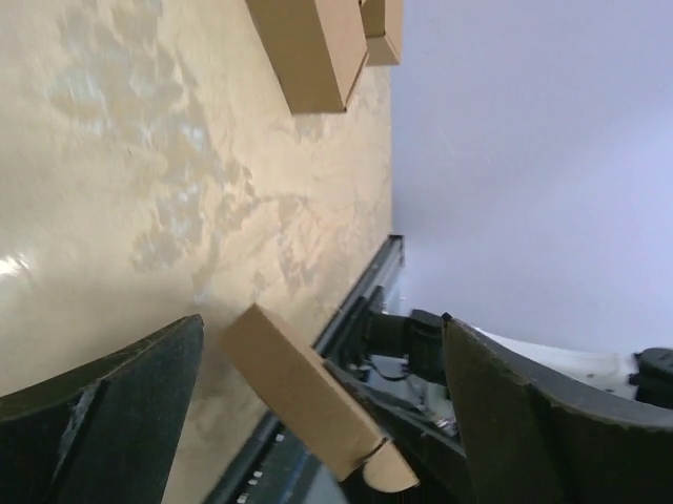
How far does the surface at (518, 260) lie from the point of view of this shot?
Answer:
Roughly 31.3 in.
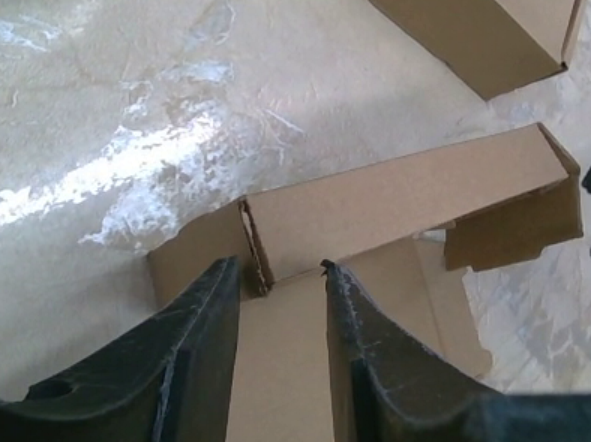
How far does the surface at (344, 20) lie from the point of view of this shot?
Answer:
Roughly 11.1 in.
